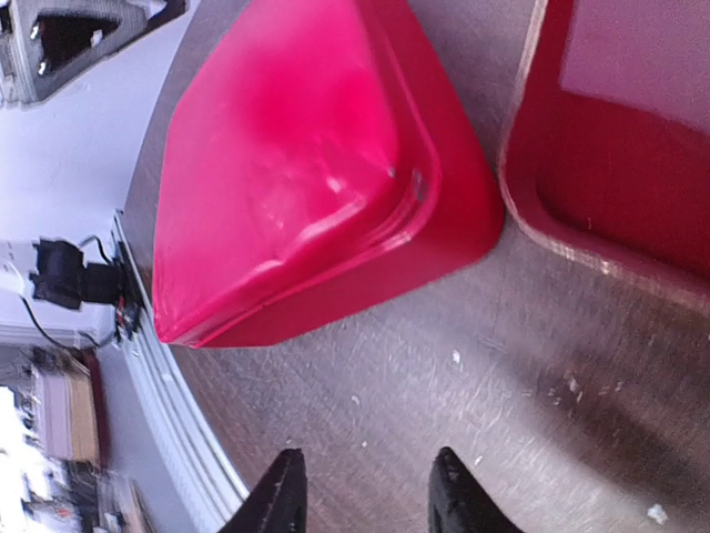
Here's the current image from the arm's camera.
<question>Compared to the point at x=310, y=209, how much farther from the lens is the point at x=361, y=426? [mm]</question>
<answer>71 millimetres farther.</answer>
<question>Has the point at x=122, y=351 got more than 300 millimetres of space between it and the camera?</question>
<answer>yes</answer>
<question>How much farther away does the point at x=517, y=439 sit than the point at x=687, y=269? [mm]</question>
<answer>That's about 35 millimetres.</answer>
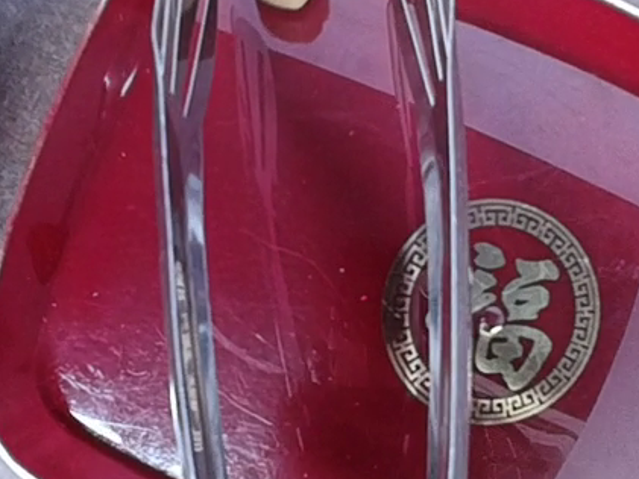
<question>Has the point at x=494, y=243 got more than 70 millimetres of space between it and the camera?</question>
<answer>yes</answer>
